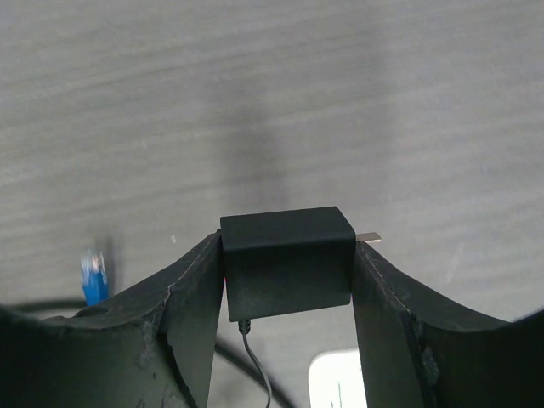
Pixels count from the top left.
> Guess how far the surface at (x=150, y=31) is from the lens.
23.5 cm
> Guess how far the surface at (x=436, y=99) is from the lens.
23.2 cm
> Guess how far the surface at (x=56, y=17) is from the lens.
23.7 cm
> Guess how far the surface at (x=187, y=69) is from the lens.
23.7 cm
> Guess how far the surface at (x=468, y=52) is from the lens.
22.7 cm
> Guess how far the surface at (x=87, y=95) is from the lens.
24.3 cm
